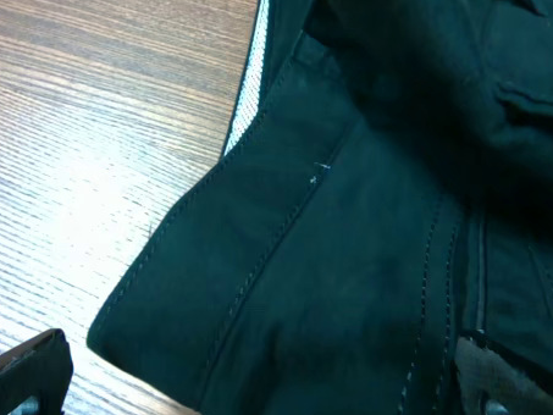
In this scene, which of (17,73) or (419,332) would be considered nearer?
(419,332)

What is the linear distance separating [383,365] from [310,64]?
0.136 meters

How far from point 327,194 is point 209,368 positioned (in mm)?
83

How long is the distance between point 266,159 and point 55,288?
0.101 meters

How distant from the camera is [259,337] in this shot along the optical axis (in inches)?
5.81

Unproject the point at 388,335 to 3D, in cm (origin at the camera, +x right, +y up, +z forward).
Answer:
(4.2, -4.8, 15.0)

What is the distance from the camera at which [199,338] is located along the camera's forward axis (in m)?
0.147

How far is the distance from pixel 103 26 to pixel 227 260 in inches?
5.46

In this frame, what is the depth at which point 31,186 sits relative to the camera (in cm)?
16.7

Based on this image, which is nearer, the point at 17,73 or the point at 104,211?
the point at 104,211

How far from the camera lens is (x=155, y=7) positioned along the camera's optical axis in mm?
203

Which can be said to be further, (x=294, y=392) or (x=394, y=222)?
(x=394, y=222)

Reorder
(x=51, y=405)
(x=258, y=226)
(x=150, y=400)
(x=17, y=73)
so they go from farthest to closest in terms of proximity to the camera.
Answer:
(x=17, y=73), (x=258, y=226), (x=150, y=400), (x=51, y=405)

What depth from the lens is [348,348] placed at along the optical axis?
147mm

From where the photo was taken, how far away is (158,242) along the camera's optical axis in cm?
16.0

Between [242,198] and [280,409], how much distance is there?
0.270 feet

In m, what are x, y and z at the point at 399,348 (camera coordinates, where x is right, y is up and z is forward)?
(0.046, -0.053, 0.148)

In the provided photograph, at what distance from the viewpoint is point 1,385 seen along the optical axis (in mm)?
69

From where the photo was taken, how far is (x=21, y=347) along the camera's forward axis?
3.13 inches

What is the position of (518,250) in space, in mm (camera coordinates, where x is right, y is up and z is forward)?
(99, -18, 163)

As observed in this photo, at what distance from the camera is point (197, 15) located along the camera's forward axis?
202mm

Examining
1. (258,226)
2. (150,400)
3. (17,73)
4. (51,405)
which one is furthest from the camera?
(17,73)

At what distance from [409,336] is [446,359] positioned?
15mm
